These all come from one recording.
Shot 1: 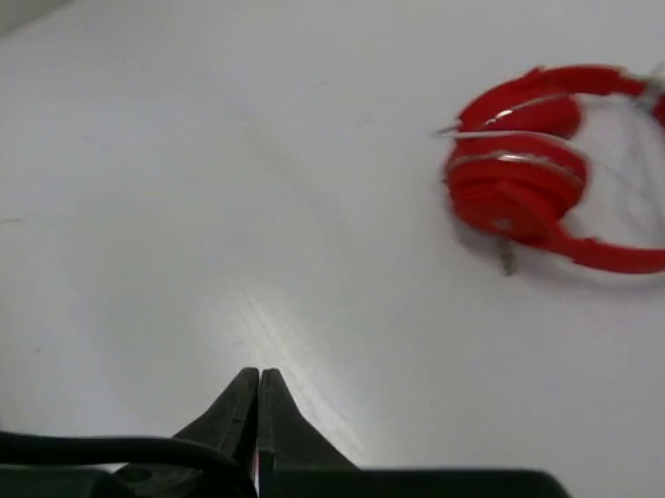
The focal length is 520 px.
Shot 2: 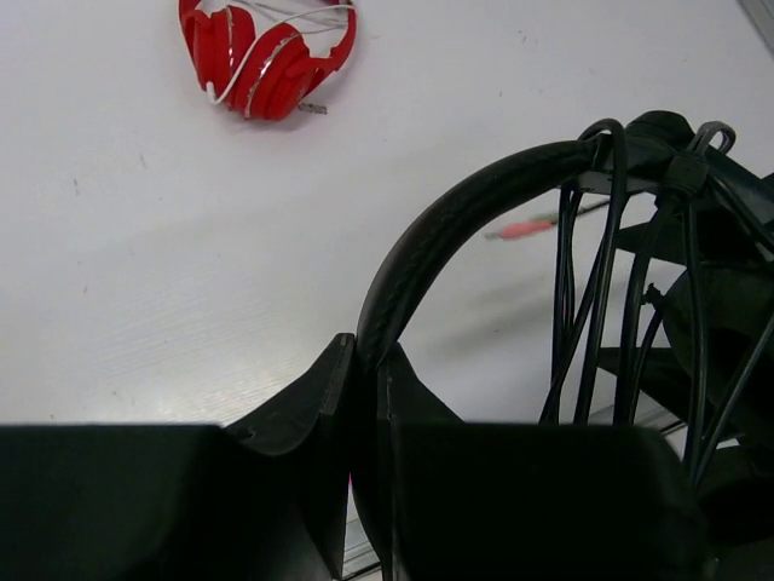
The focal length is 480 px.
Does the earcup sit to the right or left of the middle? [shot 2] Left
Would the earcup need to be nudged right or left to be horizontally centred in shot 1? Left
